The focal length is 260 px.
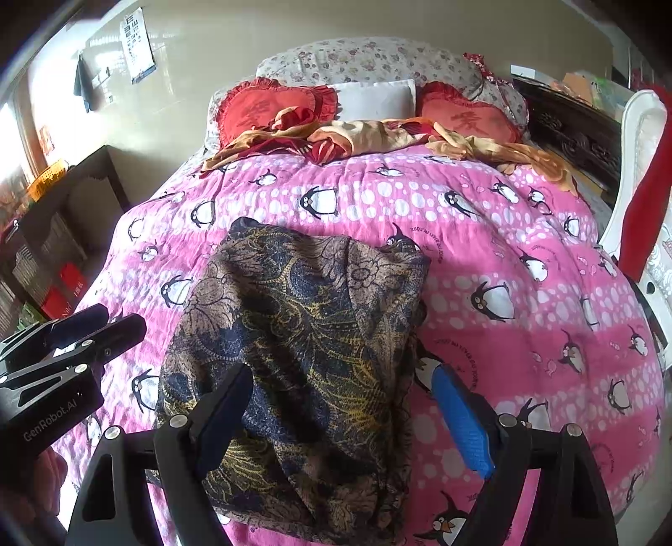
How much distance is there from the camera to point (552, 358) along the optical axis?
0.20m

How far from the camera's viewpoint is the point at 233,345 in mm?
194

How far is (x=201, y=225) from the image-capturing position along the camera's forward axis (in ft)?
1.15

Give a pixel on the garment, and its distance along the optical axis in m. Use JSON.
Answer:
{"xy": [302, 319], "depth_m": 0.206}

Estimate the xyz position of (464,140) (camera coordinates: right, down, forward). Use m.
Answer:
(0.255, -0.319, 0.408)

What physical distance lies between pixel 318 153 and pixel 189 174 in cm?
43.7

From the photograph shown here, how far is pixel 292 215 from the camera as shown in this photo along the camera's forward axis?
32.7 cm

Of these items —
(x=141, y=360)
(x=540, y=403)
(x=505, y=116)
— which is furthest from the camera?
(x=505, y=116)

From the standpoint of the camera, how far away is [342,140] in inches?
14.90

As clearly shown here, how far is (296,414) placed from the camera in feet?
0.53

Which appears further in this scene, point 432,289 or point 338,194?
point 338,194

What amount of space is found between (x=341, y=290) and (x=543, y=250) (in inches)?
11.43

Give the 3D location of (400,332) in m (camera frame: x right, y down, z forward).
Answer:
(0.042, 0.023, 0.170)

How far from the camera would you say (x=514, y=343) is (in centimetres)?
20.4

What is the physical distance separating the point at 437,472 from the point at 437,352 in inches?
4.04

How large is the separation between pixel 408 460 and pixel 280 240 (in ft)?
0.75

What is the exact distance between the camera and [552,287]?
0.24 meters

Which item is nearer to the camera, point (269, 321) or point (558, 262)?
point (269, 321)
